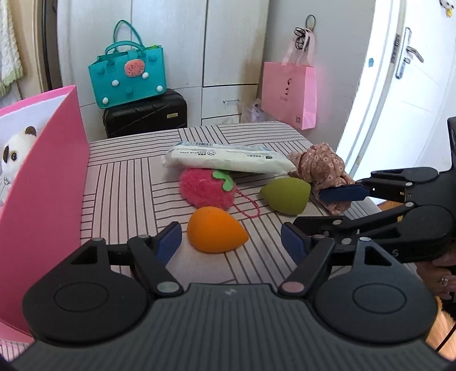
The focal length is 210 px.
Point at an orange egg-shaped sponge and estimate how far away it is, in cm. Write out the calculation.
Pixel: (213, 231)
Opposite edges: (187, 229), (244, 229)
Span in the image = 244 − 187 = 57 px
Physical span ≈ 4.7 cm
Depth = focal length × physical span / span in the image = 210 × 4.7 / 57 = 17.3 cm
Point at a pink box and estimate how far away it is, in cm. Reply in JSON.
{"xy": [50, 186], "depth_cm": 12.0}
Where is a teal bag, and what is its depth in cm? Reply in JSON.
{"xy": [132, 75], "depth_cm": 64.5}
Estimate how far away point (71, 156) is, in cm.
18.0
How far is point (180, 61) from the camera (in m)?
0.862
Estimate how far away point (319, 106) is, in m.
0.750
